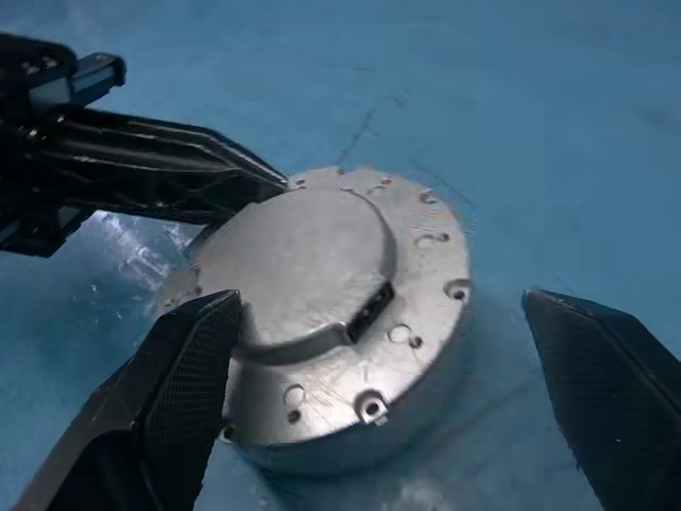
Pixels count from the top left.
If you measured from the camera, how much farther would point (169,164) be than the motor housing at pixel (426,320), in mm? Approx. 31 millimetres
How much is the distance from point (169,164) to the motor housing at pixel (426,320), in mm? Approx. 89 millimetres
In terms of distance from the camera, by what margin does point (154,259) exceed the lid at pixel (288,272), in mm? Approx. 72 millimetres
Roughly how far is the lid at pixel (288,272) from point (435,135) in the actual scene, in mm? Approx. 121 millimetres
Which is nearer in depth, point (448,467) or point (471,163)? Point (448,467)
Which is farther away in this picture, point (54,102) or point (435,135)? Point (435,135)
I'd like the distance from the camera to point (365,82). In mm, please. Approx. 235 millimetres
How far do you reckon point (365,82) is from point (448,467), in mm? Approx. 198 millimetres
